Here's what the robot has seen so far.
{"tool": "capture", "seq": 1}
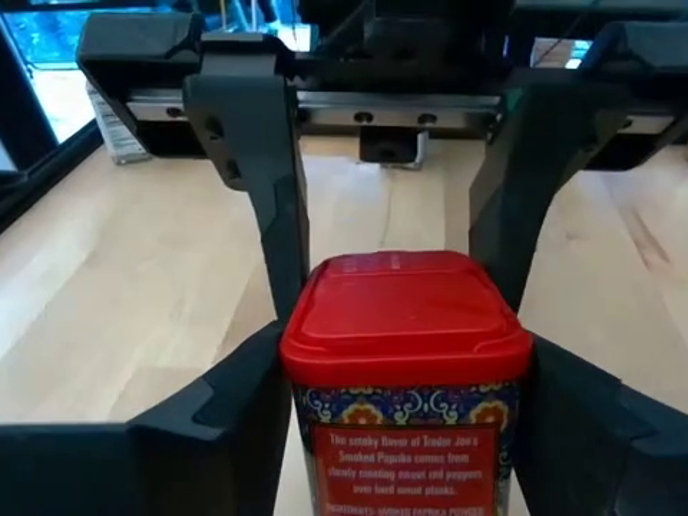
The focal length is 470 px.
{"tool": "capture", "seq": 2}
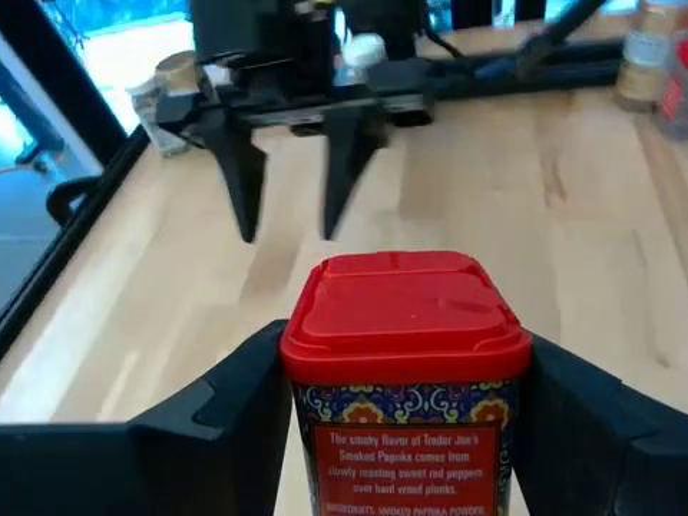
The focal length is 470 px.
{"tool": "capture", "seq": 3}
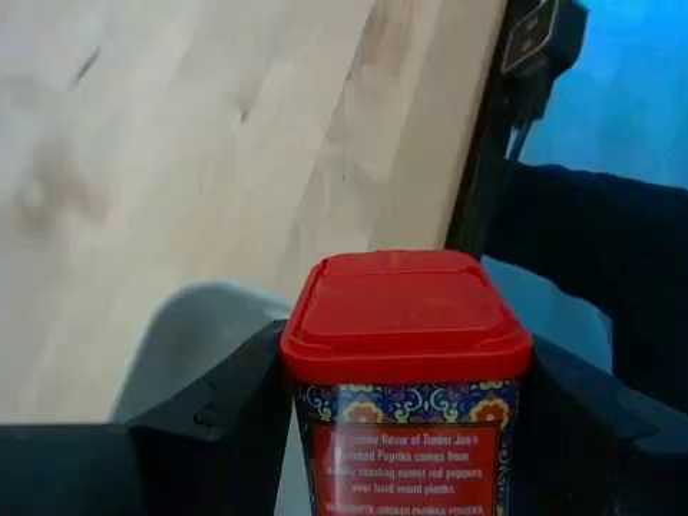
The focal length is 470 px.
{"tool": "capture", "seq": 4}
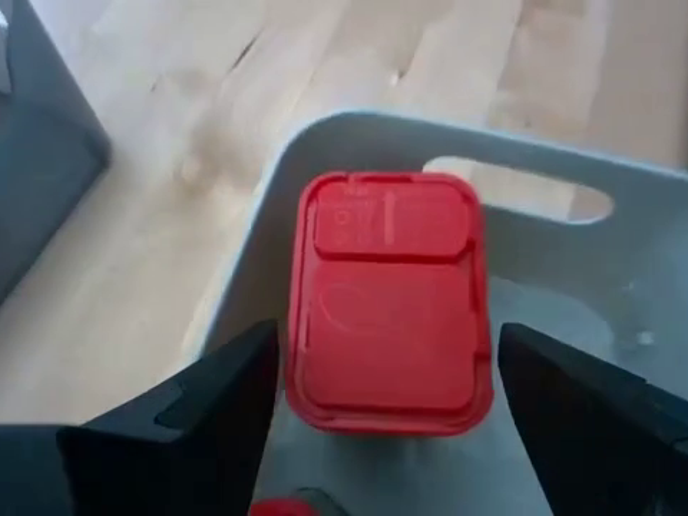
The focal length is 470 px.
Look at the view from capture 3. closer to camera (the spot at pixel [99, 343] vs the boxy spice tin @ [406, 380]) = The boxy spice tin @ [406, 380]
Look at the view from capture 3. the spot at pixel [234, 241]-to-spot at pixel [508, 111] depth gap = 6 centimetres
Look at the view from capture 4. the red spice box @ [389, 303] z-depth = 11 centimetres
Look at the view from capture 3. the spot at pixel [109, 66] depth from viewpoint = 26 centimetres
